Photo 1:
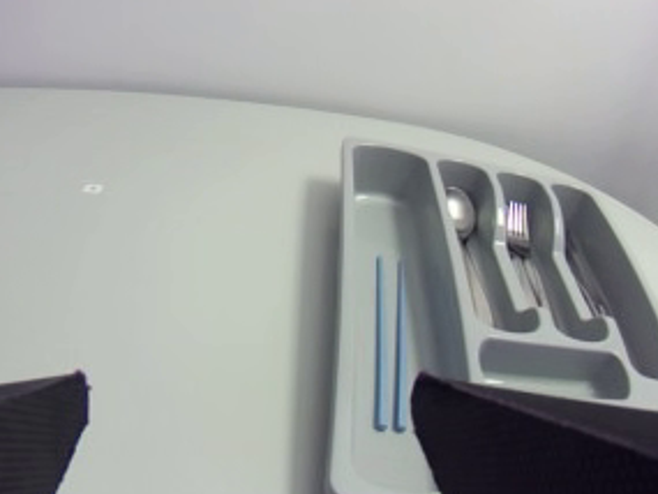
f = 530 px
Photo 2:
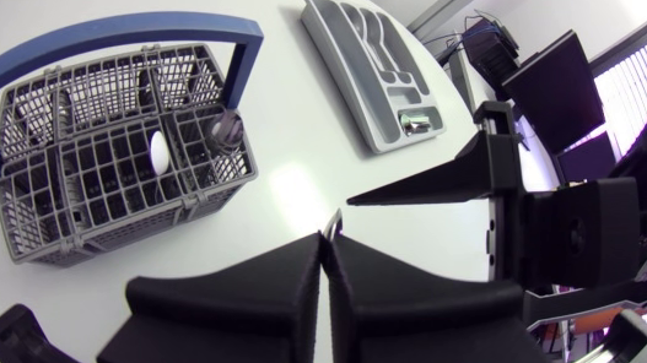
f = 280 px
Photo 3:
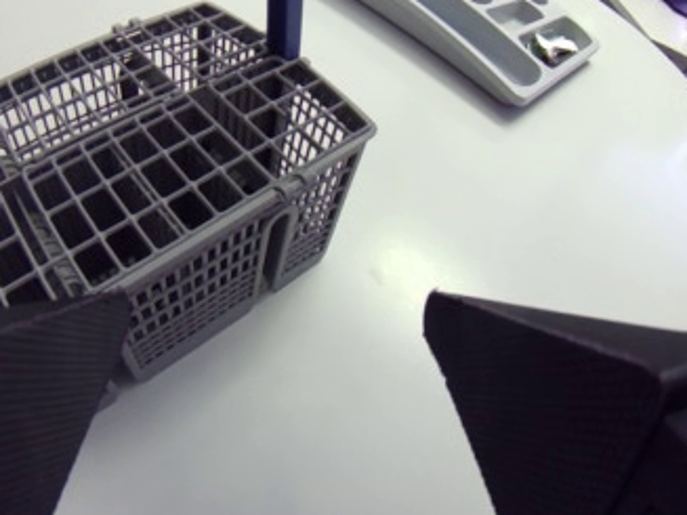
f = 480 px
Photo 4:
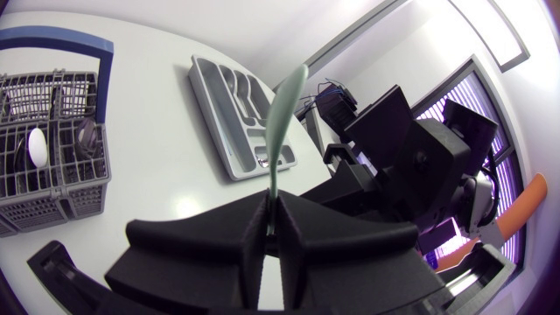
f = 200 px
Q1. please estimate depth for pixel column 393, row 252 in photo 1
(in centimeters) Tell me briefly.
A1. The depth is 46.9 centimetres.

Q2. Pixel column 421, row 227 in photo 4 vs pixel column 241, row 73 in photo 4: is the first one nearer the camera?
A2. yes

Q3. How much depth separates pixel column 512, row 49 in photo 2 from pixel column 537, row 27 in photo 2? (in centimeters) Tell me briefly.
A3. Looks like 33.0 centimetres.

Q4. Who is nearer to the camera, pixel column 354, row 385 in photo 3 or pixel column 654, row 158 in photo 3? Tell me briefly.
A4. pixel column 354, row 385 in photo 3

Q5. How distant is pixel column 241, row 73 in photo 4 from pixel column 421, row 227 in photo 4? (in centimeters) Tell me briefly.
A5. Roughly 64.9 centimetres.

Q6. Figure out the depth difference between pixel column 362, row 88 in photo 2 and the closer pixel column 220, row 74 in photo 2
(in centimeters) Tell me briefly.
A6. I'd say 30.1 centimetres.

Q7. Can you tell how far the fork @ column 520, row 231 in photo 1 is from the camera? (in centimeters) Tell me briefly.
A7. About 51.4 centimetres from the camera.

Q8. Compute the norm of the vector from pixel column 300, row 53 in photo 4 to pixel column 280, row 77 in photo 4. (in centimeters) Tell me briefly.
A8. Around 21.9 centimetres.

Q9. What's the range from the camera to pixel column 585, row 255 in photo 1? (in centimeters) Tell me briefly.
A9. Looks like 51.3 centimetres.

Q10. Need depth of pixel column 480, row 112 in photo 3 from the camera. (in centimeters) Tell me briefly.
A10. Looks like 45.0 centimetres.

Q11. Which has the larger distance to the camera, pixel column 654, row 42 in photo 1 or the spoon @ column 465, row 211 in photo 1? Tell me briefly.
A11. That would be pixel column 654, row 42 in photo 1.

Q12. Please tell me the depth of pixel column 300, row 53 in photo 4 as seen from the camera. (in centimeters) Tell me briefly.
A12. I'd estimate 112.2 centimetres.

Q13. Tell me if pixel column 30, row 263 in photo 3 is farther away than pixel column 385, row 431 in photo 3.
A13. no

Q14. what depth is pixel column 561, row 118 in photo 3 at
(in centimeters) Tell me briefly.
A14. Its depth is about 48.2 centimetres.

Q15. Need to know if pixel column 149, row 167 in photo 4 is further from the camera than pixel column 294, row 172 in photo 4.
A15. no

